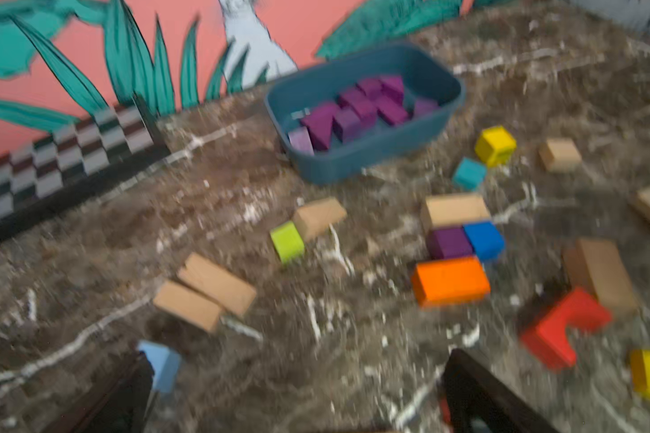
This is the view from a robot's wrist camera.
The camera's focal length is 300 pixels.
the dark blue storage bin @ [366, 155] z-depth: 0.369 m
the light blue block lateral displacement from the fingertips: 0.116 m left
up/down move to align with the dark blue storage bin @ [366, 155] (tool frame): 0.038 m down
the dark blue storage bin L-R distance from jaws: 0.087 m right
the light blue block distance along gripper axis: 0.109 m
